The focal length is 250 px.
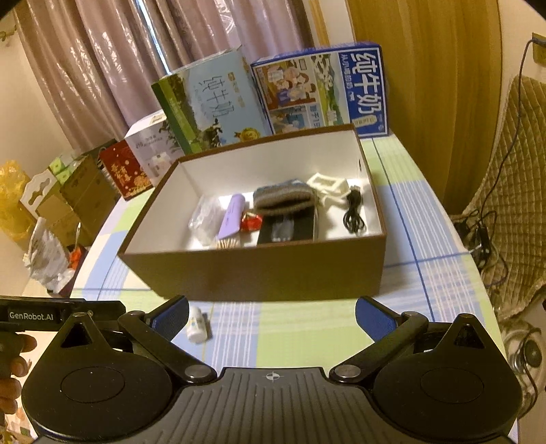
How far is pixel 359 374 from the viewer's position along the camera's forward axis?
2.17 inches

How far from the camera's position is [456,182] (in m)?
0.739

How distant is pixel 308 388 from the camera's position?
0.051m

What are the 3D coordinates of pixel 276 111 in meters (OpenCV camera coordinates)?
(0.010, -0.286, 0.537)

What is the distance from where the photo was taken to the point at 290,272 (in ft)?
0.911

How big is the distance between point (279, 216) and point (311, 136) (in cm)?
15.2

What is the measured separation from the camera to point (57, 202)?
2.985ft

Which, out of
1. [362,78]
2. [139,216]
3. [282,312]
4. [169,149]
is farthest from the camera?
[169,149]

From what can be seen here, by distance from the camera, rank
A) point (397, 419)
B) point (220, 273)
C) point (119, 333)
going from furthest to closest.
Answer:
point (220, 273) → point (119, 333) → point (397, 419)

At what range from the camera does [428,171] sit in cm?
71.7

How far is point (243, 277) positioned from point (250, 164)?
246 millimetres

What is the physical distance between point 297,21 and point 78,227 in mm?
1553

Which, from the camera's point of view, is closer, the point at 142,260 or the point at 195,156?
the point at 142,260

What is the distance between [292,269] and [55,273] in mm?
1256

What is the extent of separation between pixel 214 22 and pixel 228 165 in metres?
1.138

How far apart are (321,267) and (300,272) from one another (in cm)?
2.4

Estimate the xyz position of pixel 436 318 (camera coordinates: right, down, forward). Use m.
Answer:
(0.203, 0.101, 0.257)

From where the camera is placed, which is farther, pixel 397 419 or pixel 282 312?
pixel 282 312

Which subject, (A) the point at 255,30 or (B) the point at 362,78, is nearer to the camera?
(B) the point at 362,78

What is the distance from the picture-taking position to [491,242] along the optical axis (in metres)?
0.503

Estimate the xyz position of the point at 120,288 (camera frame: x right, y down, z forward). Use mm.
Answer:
(-304, 104, 440)

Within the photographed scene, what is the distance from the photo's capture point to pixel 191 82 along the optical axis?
0.441 m

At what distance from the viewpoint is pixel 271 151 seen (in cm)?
43.7
